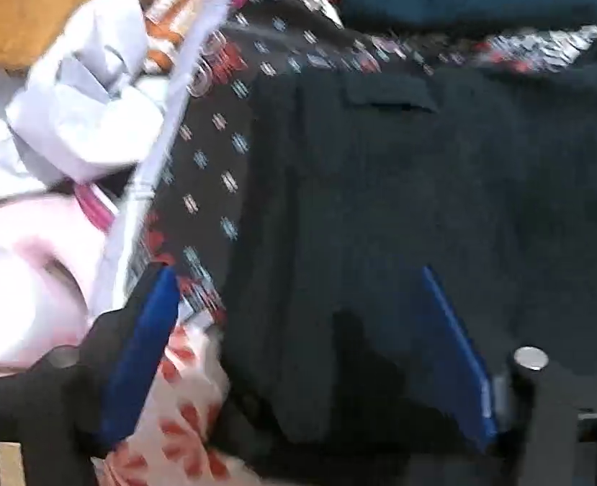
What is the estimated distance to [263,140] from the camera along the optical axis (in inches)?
7.74

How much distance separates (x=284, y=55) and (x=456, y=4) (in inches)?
5.75

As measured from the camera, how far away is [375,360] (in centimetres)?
15.8

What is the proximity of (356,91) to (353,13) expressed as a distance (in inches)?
4.37

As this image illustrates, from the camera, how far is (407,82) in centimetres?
20.5

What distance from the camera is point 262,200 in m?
0.191

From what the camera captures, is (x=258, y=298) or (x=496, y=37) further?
(x=496, y=37)

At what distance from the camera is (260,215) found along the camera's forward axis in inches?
7.42

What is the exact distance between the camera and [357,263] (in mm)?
173

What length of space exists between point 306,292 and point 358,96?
0.312 ft

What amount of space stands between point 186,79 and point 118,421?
209 millimetres

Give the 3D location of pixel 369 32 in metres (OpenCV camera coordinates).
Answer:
(0.050, -0.145, 0.279)

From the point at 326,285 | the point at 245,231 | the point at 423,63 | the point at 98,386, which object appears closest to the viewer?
the point at 98,386

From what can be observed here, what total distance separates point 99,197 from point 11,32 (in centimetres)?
14.7

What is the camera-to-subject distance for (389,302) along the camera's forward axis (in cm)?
16.7

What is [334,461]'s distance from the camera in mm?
165

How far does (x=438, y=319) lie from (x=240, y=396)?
0.103 m

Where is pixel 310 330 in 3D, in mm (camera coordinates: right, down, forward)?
(4, 33, 165)

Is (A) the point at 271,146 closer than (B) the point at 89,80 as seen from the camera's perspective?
Yes

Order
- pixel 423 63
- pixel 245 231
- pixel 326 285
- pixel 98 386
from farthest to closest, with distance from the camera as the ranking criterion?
pixel 423 63
pixel 245 231
pixel 326 285
pixel 98 386

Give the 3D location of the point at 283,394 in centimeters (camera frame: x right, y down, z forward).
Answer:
(-0.5, 5.6, 15.7)

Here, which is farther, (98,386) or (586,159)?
(586,159)

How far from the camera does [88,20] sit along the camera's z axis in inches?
8.98
